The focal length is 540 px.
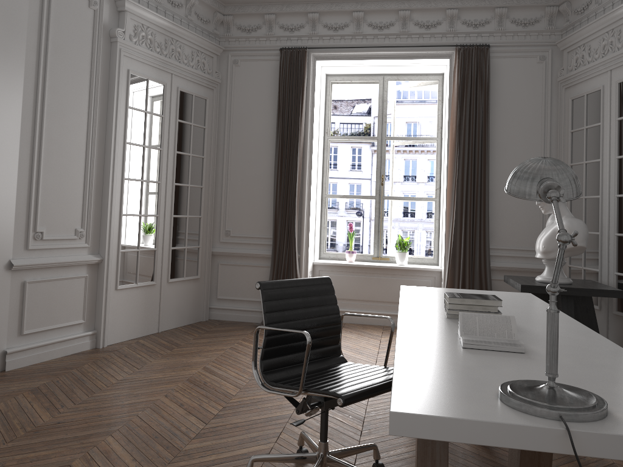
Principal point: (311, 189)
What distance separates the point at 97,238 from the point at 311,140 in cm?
252

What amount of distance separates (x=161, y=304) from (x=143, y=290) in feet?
1.01

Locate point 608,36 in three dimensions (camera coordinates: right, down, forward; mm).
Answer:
(2665, -1379, 4823)

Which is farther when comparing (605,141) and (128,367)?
(605,141)

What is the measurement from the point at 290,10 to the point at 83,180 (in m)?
3.02

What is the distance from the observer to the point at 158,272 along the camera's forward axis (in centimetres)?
539

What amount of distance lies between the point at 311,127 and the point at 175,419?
3.67 metres

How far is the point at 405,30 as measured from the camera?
592 cm

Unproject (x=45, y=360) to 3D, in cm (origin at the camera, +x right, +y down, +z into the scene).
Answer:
(-210, 135, 425)

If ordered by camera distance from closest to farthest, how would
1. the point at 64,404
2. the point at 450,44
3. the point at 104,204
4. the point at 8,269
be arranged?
the point at 64,404 → the point at 8,269 → the point at 104,204 → the point at 450,44

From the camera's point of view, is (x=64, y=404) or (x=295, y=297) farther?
(x=64, y=404)

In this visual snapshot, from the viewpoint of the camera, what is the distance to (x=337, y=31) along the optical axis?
6089 mm

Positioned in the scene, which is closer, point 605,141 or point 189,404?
point 189,404

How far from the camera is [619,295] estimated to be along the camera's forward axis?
13.6 ft

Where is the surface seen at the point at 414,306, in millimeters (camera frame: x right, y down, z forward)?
(572, 650, 3003)

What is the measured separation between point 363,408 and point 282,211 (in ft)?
9.45

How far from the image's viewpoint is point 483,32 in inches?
228

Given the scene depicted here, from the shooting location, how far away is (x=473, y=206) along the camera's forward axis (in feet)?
18.6

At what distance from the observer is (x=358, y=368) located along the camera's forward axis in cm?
251

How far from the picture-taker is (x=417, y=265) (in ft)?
20.9

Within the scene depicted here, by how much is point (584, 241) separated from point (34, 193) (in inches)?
170

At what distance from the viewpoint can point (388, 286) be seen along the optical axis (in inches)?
244

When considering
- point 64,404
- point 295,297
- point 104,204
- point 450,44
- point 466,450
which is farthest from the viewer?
point 450,44
